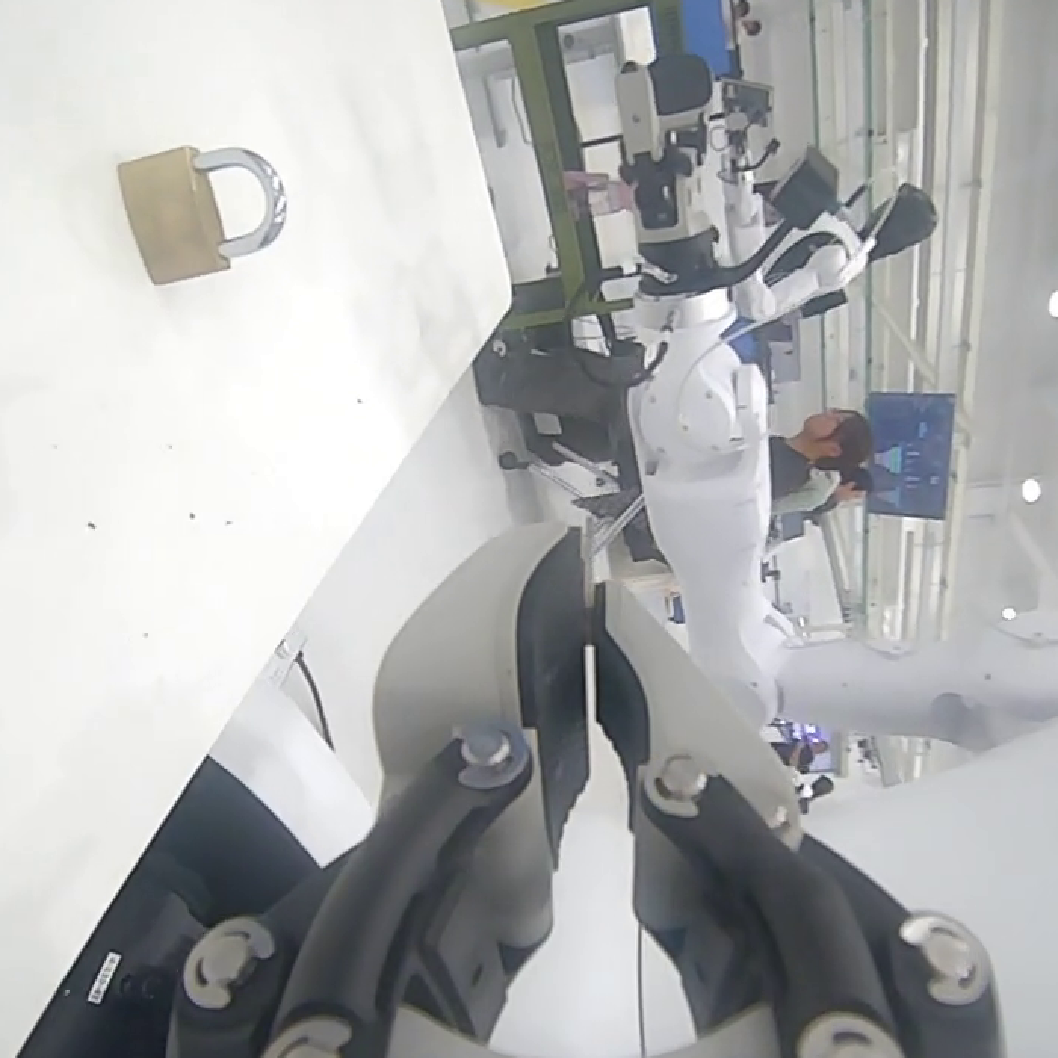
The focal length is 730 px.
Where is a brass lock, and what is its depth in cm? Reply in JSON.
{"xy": [182, 238], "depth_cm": 27.3}
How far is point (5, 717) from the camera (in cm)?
20.9
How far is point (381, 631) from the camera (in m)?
1.63
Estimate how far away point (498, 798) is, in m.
0.09
